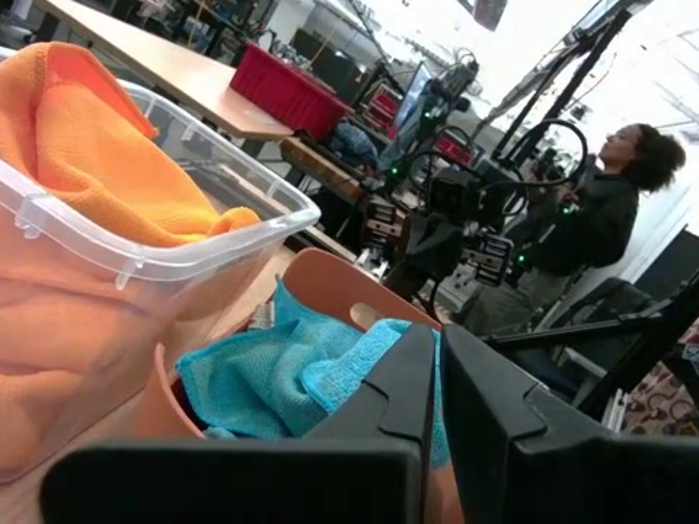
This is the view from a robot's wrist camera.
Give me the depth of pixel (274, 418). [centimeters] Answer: 25.7 cm or so.
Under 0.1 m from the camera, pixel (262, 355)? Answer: Nope
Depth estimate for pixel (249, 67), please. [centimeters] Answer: Roughly 203.0 cm from the viewpoint.
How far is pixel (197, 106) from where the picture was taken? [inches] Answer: About 54.4 in from the camera.
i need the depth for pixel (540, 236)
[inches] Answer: It's about 73.0 in away.
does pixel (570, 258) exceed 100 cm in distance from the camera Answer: Yep
